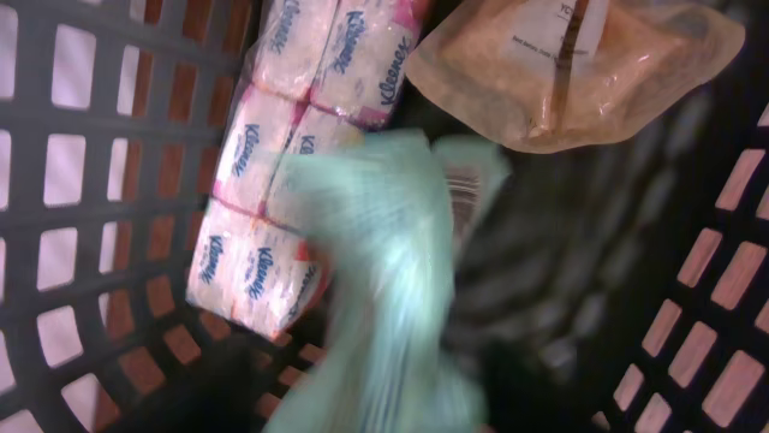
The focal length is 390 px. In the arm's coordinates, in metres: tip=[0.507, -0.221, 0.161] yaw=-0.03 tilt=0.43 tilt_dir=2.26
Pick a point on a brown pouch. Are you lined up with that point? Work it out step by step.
Brown pouch: pixel (577, 72)
Where the gripper would land: (454, 244)
Error right in the image ≈ 0.053 m
Error up in the image ≈ 0.083 m
Image right, in the arm's axes = (cos(yaw), sin(yaw)) = (cos(-0.03), sin(-0.03)) = (1.000, -0.030)
Image up, in the arm's axes = (-sin(yaw), cos(yaw)) = (0.030, 1.000)
Move = error right * image right + error up * image up = 0.053 * (1.000, -0.030) + 0.083 * (0.030, 1.000) = (0.055, 0.081) m
New position = tip + move = (0.507, -0.221) + (0.055, 0.081) = (0.562, -0.140) m
Length of the move = sqrt(0.055^2 + 0.081^2) = 0.098 m
Lined up (within 0.02 m)? 0.098 >= 0.02, so no
